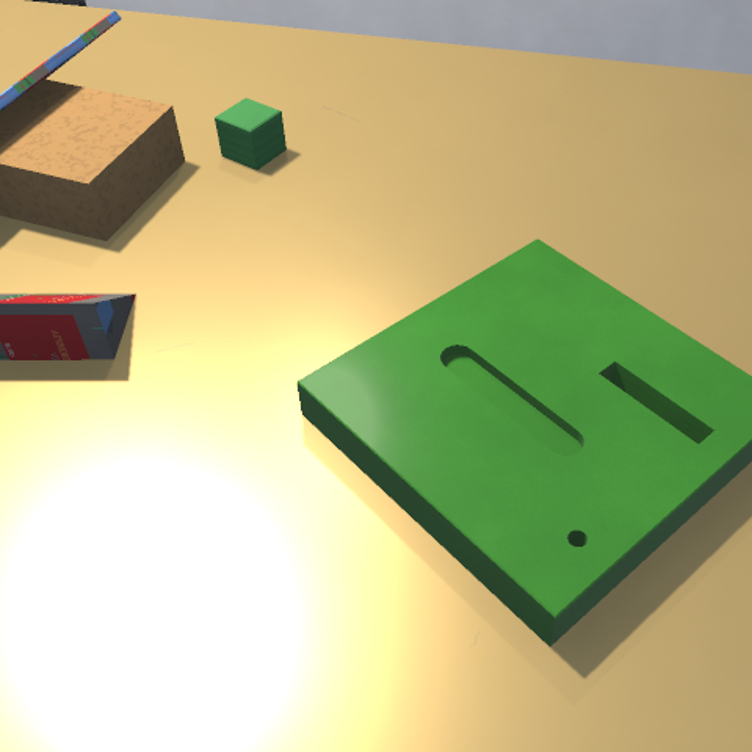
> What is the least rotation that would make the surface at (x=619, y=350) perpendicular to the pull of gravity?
~0°.
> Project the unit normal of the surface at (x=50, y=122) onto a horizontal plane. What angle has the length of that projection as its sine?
~0°.
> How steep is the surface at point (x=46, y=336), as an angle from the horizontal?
~90°.
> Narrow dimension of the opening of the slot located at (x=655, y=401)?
~1cm.
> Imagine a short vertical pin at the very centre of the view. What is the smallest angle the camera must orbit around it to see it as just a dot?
~44°.
